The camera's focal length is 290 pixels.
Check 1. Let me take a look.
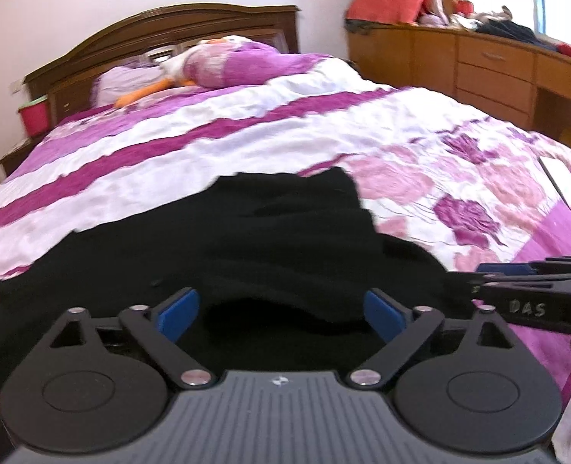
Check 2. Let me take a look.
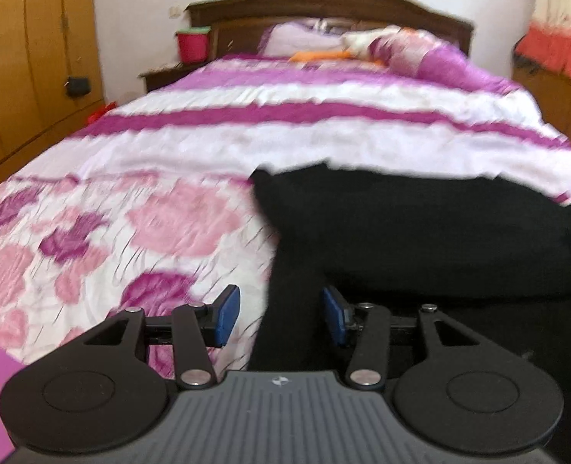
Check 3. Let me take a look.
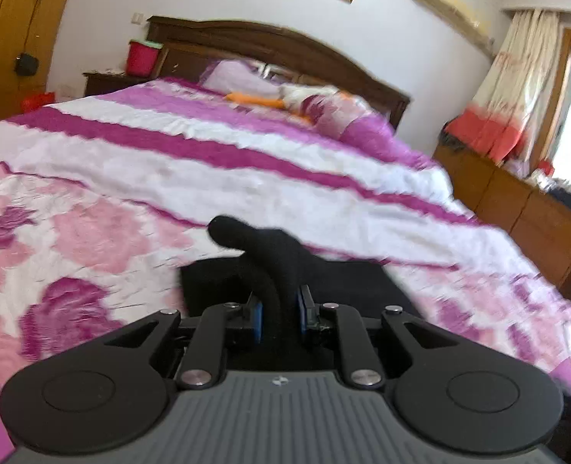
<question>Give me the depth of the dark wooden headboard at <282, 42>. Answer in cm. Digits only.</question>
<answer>172.8</answer>
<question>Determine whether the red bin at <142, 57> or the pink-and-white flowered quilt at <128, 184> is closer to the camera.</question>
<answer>pink-and-white flowered quilt</answer>
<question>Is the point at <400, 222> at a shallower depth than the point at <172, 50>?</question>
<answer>yes</answer>
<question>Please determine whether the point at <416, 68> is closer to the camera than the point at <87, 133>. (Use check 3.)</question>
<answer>no</answer>
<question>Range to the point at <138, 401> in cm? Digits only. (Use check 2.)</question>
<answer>4.8</answer>
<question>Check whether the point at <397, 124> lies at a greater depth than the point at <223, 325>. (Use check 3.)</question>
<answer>yes</answer>
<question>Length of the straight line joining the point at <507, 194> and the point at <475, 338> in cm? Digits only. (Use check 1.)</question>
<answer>36.4</answer>
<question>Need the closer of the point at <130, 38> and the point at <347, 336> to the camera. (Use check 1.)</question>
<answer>point at <347, 336></answer>
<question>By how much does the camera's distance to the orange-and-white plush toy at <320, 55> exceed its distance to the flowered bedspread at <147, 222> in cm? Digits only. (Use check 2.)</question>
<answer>103.0</answer>
